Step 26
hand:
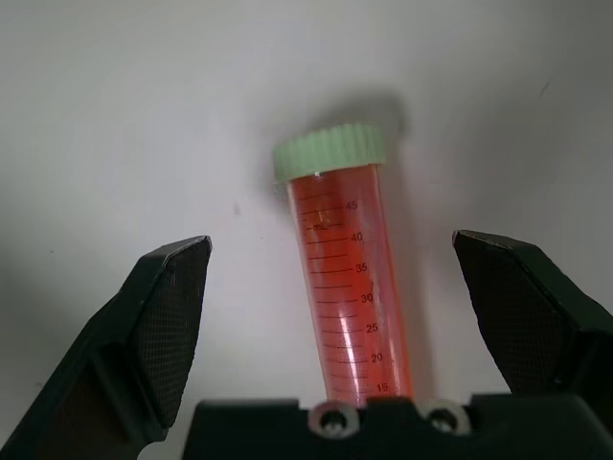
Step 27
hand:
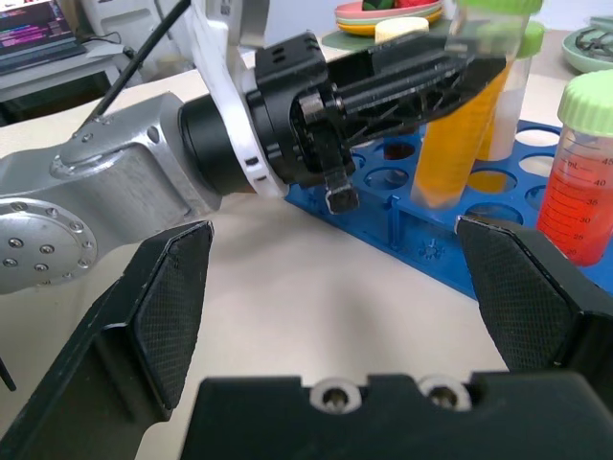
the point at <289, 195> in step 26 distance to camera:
115 mm
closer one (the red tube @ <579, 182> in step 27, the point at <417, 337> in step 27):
the red tube @ <579, 182> in step 27
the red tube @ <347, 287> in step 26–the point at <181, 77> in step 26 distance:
94 mm
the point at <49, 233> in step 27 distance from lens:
157 mm
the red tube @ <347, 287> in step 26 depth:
109 mm
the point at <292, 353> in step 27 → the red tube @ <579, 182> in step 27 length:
148 mm
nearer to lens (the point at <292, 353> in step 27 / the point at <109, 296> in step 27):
the point at <109, 296> in step 27
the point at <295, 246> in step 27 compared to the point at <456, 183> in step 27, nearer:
the point at <456, 183> in step 27
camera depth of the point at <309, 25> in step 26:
124 mm
